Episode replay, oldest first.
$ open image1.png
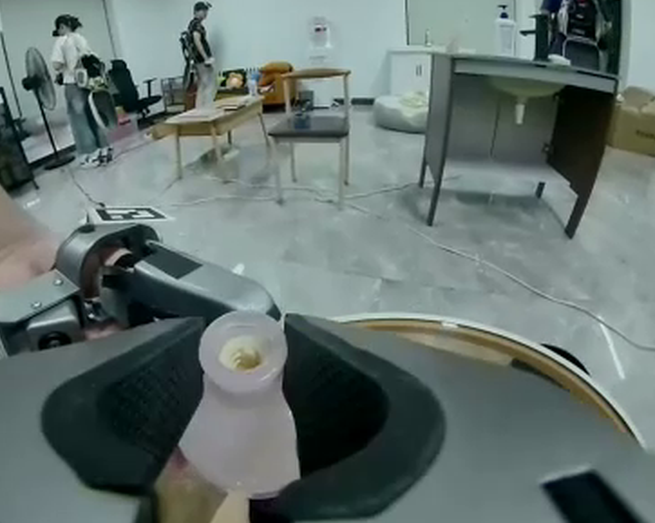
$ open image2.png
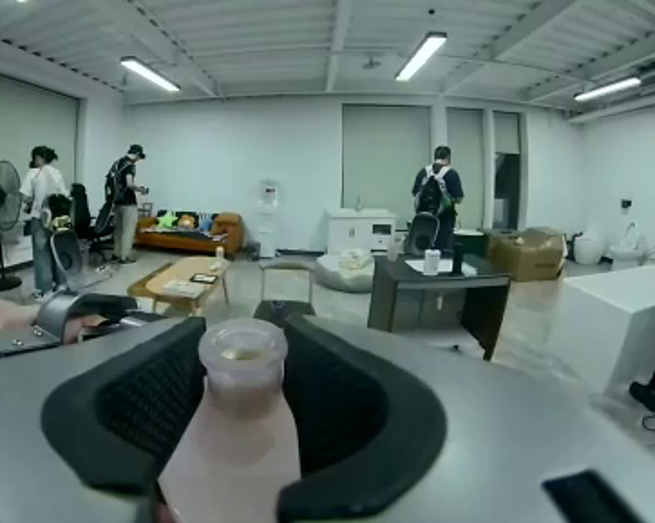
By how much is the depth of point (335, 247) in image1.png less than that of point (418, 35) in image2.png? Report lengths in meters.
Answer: 1.2 metres
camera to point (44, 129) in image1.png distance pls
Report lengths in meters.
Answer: 1.9 metres
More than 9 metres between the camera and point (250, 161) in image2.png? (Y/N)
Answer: N
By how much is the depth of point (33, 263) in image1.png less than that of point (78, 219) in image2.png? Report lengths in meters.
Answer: 3.0 metres
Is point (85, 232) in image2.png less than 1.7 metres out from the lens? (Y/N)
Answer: N
